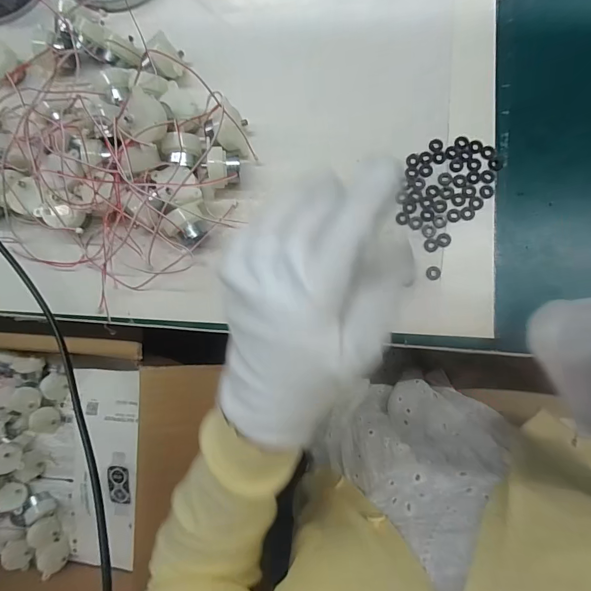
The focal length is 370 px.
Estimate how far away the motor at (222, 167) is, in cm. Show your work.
Opposite edges: (220, 146), (220, 188)
Actual size ≈ 3.4 cm
Size in pixels = 188 − 146 = 42 px
Distance = focal length × actual size / size in pixels = 370 × 3.4 / 42 = 30.0 cm
